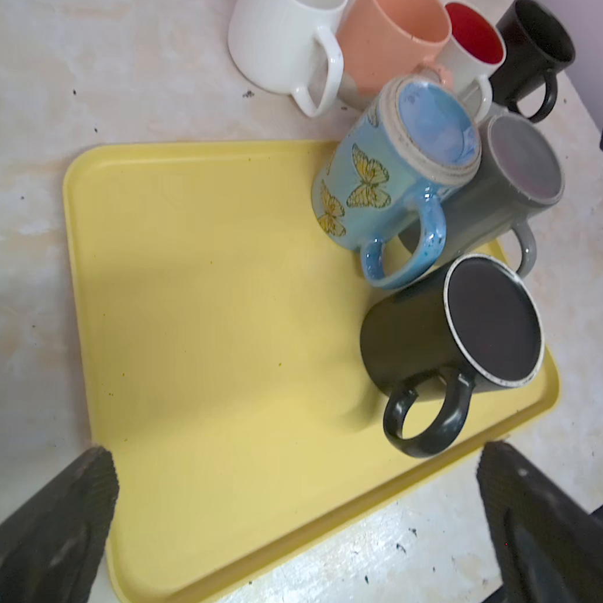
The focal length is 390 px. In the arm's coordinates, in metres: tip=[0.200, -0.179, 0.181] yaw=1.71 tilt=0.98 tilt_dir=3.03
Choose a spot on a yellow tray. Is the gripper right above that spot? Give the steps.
Yellow tray: at (236, 404)
Where the gripper would land: (191, 467)
Offset right in the picture ≈ 0.025 m
Offset up in the picture ≈ 0.034 m
Picture right, in the arm's axes = (cos(yaw), sin(yaw)) = (cos(1.71), sin(1.71)) = (-0.139, 0.990)
Picture up, in the arm's axes = (-sin(yaw), cos(yaw)) = (-0.990, -0.139)
Move = offset right × picture right + offset up × picture up = 0.025 × (-0.139, 0.990) + 0.034 × (-0.990, -0.139) = (-0.037, 0.020) m
Goal = tip + move = (0.200, -0.179) + (-0.037, 0.020) = (0.163, -0.159) m
Distance to move = √((-0.037)² + 0.020²) = 0.042 m
Lined up (within 0.02 m)? 0.042 ≥ 0.02, so no
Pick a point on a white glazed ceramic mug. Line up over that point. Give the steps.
White glazed ceramic mug: at (290, 2)
Where the gripper would land: (191, 467)
Offset right in the picture ≈ 0.028 m
Offset up in the picture ≈ 0.298 m
Picture right, in the arm's axes = (cos(yaw), sin(yaw)) = (cos(1.71), sin(1.71)) = (-0.139, 0.990)
Picture up, in the arm's axes = (-sin(yaw), cos(yaw)) = (-0.990, -0.139)
Move = offset right × picture right + offset up × picture up = 0.028 × (-0.139, 0.990) + 0.298 × (-0.990, -0.139) = (-0.299, -0.014) m
Goal = tip + move = (0.200, -0.179) + (-0.299, -0.014) = (-0.099, -0.193) m
Distance to move = √((-0.299)² + (-0.014)²) = 0.299 m
Lined up before the move (within 0.02 m)? 0.299 ≥ 0.02, so no
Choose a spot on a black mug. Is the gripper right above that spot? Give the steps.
Black mug: at (450, 338)
Where the gripper would land: (191, 467)
Offset right in the picture ≈ 0.127 m
Offset up in the picture ≈ 0.062 m
Picture right, in the arm's axes = (cos(yaw), sin(yaw)) = (cos(1.71), sin(1.71)) = (-0.139, 0.990)
Picture up, in the arm's axes = (-sin(yaw), cos(yaw)) = (-0.990, -0.139)
Move = offset right × picture right + offset up × picture up = 0.127 × (-0.139, 0.990) + 0.062 × (-0.990, -0.139) = (-0.079, 0.117) m
Goal = tip + move = (0.200, -0.179) + (-0.079, 0.117) = (0.121, -0.062) m
Distance to move = √((-0.079)² + 0.117²) = 0.141 m
Lined up (within 0.02 m)? 0.141 ≥ 0.02, so no
